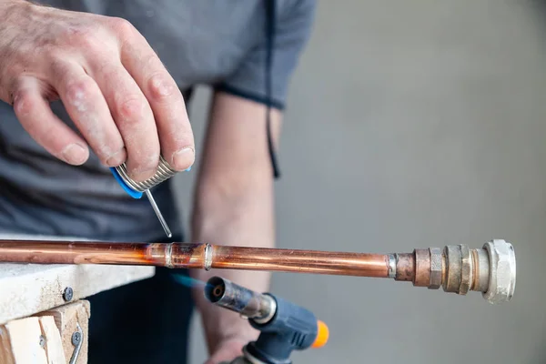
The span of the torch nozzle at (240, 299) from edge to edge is 2 centimetres.
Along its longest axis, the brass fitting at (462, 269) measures 8 centimetres.
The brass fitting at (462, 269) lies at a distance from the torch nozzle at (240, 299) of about 15 centimetres.
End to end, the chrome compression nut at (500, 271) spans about 4 centimetres.
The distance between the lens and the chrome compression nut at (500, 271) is 52 centimetres.
